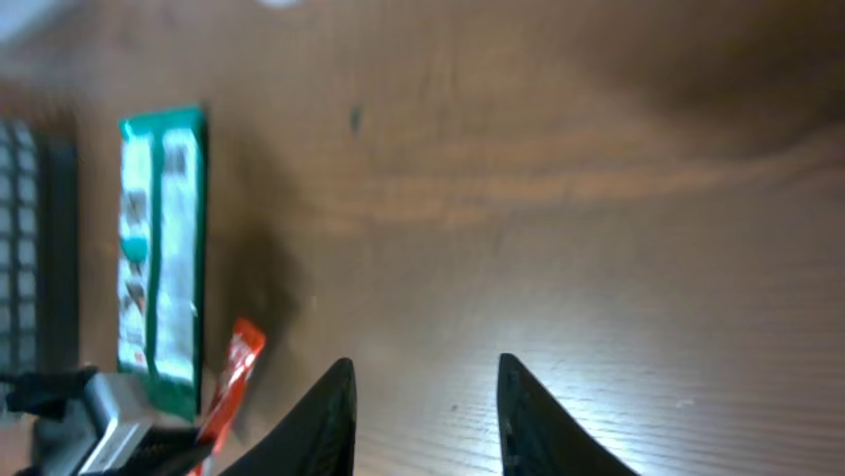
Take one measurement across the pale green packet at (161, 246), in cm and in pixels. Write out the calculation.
Actual span ~ 29.8 cm
Edge pixels: (160, 408), (163, 112)
Apparent span = sqrt((163 - 160)**2 + (408 - 112)**2) = 296 px
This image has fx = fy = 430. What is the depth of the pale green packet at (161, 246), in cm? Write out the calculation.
Distance = focal length * actual span / apparent span = 430 * 29.8 / 296 = 43.3 cm
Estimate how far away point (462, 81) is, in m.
0.281
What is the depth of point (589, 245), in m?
0.240
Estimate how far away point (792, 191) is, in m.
0.197
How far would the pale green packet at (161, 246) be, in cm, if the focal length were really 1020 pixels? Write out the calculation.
Distance = focal length * actual span / apparent span = 1020 * 29.8 / 296 = 102.7 cm
